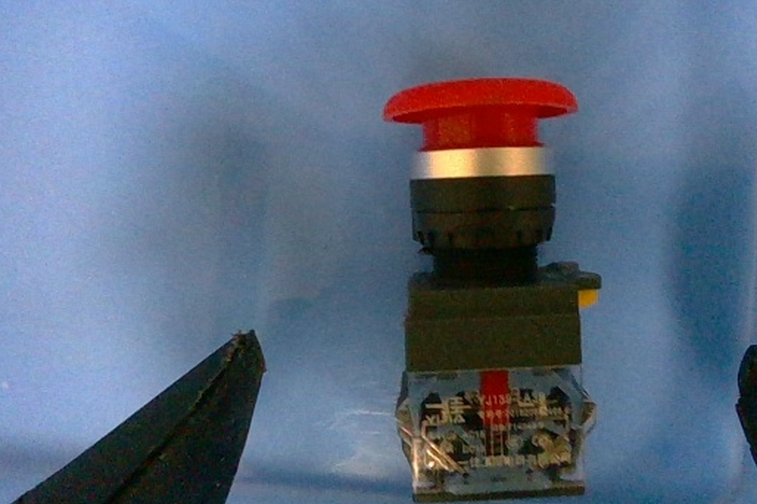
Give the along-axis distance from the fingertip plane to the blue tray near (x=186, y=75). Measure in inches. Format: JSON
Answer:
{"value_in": 2.4}
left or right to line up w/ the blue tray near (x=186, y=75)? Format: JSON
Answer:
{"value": "left"}
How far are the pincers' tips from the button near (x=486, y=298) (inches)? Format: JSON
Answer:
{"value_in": 0.3}
